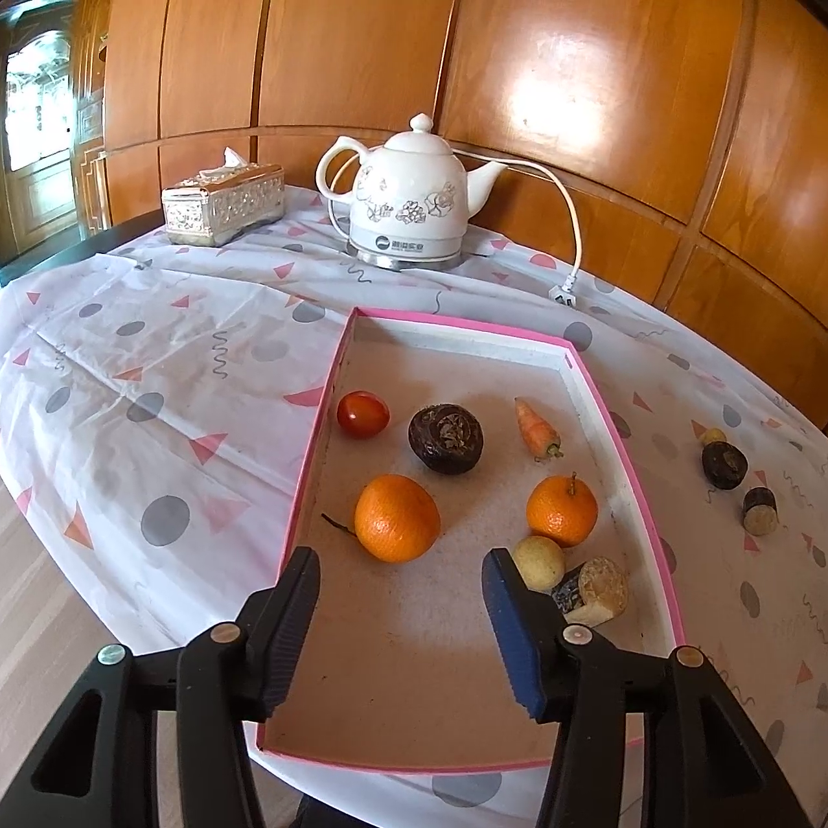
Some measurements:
<question>Which one is deeper in the image, the small carrot at pixel (x=537, y=428) or the tray at pixel (x=312, y=454)?</question>
<answer>Farther: the small carrot</answer>
<question>Which is the more faraway one, the dark round fruit at pixel (x=445, y=439) or the pale yellow fruit at pixel (x=539, y=562)?</question>
<answer>The dark round fruit, I'd say.</answer>
<question>gripper aperture needed for the dark round fruit at pixel (x=445, y=439) in cm?</question>
<answer>I'd say 4.3 centimetres.</answer>
<question>Jaw opening for the tomato at pixel (x=362, y=413) in cm?</question>
<answer>About 3.2 centimetres.</answer>
<question>Between the large orange at pixel (x=396, y=517) and the tray at pixel (x=312, y=454), how far is it in cm?</question>
<answer>It's about 6.0 centimetres.</answer>
<question>For the tomato at pixel (x=362, y=413) and the cut brown chunk at pixel (x=597, y=587), whose distance to the camera is larger?</question>
<answer>That would be the tomato.</answer>
